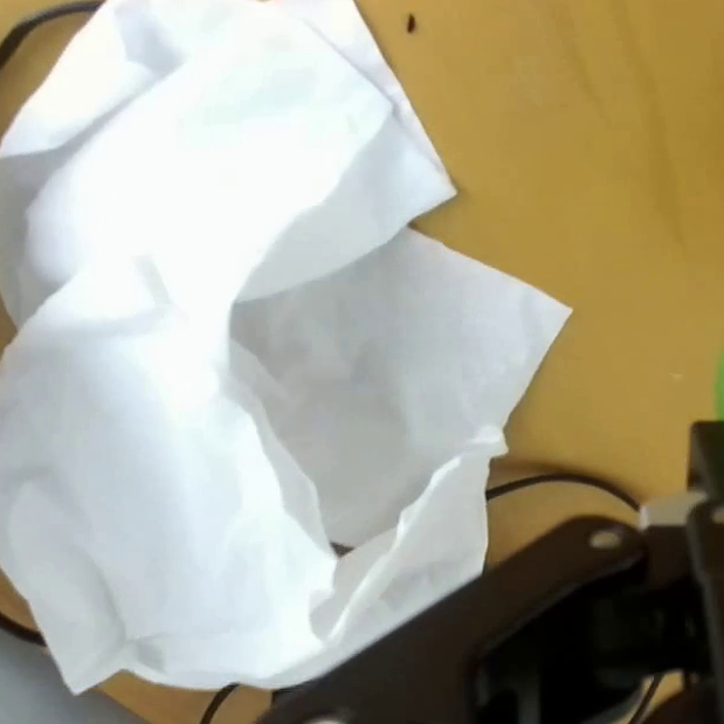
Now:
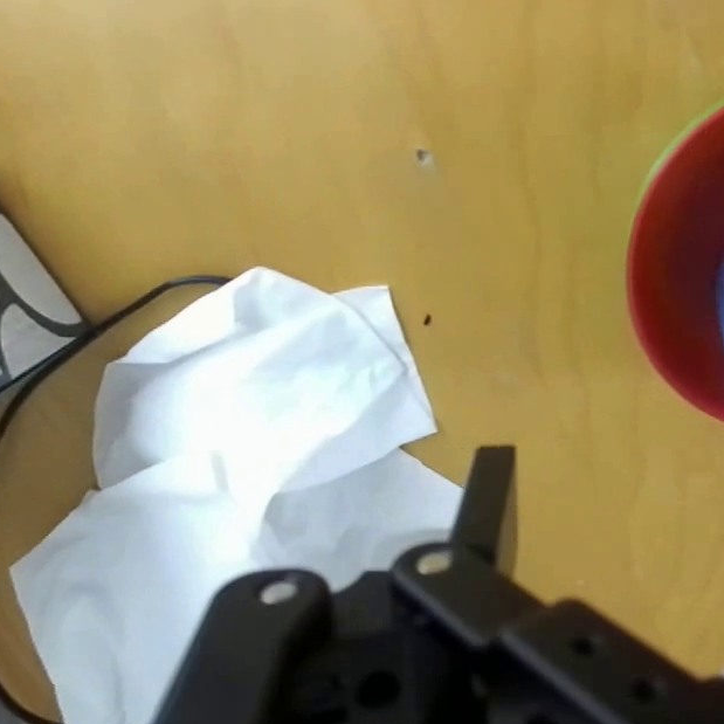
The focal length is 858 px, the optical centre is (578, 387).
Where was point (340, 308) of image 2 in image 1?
[281, 20]
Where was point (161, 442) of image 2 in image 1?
[70, 254]
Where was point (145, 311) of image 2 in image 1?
[8, 75]
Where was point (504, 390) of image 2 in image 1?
[539, 117]
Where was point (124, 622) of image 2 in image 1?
[87, 508]
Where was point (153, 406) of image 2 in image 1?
[55, 212]
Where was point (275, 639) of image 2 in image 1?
on the gripper
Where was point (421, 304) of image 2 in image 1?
out of view
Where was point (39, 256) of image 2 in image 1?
out of view
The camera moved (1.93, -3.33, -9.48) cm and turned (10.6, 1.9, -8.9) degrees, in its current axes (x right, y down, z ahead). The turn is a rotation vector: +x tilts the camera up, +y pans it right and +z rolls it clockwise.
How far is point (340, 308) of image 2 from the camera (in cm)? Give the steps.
Same point in image 1: (281, 20)
Lens distortion: small
Corrected for the turn = (281, 20) rotated by (-10.6, -1.9, 8.9) degrees = (314, 152)
Parallax in y = 152 − 308 = -156 px
Pixels from centre = 152 − 387 = -235 px
Depth = (focal length × move down − pixels from centre × move ahead) / parallax = (858 × (-3.33) − (-235) × (-9.48)) / (-156) = (-2857.14 − 2227.8) / (-156) = -5084.94 / (-156) = 32.6 cm
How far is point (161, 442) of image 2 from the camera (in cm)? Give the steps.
Same point in image 1: (70, 254)
Lens distortion: small
Corrected for the turn = (70, 254) rotated by (-10.6, -1.9, 8.9) degrees = (56, 333)
Parallax in y = 333 − 442 = -109 px
Pixels from centre = 333 − 387 = -54 px
Depth = (focal length × move down − pixels from centre × move ahead) / parallax = (858 × (-3.33) − (-54) × (-9.48)) / (-109) = (-2857.14 − 511.92) / (-109) = -3369.06 / (-109) = 30.9 cm
